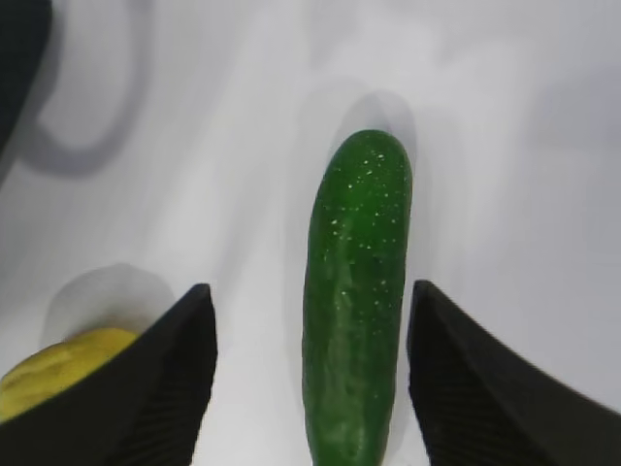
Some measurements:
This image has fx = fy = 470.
Of the cucumber at column 354, row 312 and the surface at column 452, row 135, the one with the larger depth is the surface at column 452, row 135.
The z-distance from the camera to the lemon at column 54, row 374 is one hundred ninety-four millimetres.
The estimated depth of the surface at column 242, row 77 from the camera is two hundred twenty-six millimetres.
The surface at column 452, row 320 sits ninety-eight millimetres from the camera.
The distance from the camera to the surface at column 445, row 41 comes out to two hundred twenty-one millimetres.
The segment joining the surface at column 452, row 320 and the lemon at column 54, row 374 has a length of one hundred sixty-nine millimetres.
The surface at column 71, row 111 lies at roughly two hundred thirty millimetres from the camera.
